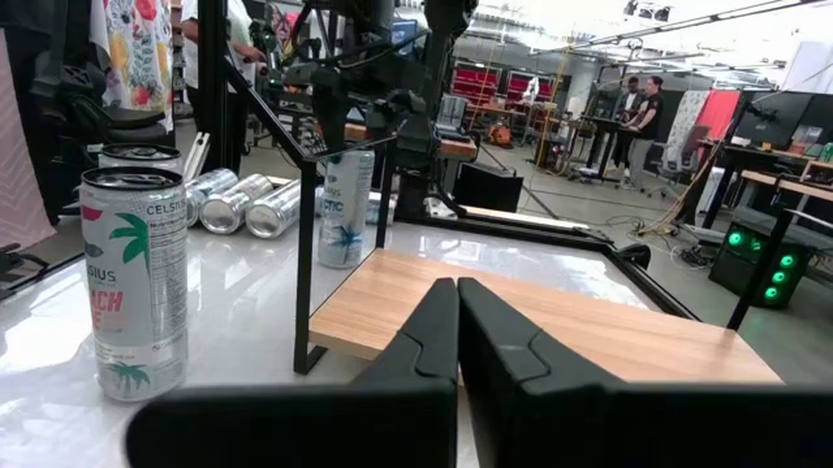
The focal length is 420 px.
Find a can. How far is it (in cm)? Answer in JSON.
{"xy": [134, 232], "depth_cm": 25.2}
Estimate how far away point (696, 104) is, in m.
4.06
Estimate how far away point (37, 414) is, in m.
0.28
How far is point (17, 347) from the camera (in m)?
0.33
